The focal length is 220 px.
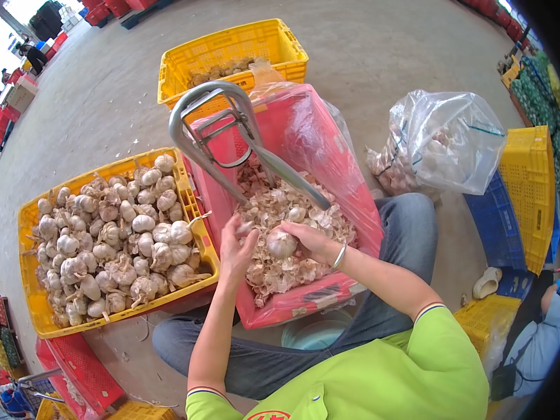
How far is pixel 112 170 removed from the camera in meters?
0.457

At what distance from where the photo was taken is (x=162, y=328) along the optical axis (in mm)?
349

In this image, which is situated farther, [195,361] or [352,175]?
[352,175]

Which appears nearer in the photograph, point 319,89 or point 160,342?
point 160,342

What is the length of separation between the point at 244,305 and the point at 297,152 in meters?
0.476

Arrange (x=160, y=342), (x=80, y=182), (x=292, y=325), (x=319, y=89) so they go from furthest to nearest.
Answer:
(x=319, y=89) → (x=292, y=325) → (x=80, y=182) → (x=160, y=342)

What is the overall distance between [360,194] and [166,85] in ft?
2.740

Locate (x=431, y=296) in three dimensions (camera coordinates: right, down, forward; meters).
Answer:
(0.275, 0.150, 0.290)

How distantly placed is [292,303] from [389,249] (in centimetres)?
26.3

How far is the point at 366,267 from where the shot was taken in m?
0.354

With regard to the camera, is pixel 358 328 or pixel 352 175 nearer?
pixel 358 328

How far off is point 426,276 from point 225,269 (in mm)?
390

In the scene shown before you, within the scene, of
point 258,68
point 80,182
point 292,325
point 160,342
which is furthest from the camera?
point 292,325

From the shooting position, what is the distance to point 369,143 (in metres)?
0.915

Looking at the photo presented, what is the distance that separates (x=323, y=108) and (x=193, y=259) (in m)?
0.556

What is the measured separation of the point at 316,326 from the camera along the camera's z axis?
1.893 ft

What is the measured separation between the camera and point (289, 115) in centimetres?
63.2

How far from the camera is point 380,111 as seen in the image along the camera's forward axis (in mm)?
968

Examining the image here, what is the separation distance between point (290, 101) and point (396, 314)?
649 mm

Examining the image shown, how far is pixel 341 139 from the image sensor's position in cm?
56.4

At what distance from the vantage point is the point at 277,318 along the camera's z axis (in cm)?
48.1

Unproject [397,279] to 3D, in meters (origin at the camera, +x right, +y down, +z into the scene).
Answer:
(0.209, 0.118, 0.324)

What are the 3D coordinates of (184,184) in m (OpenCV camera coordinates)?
(-0.248, -0.068, 0.519)
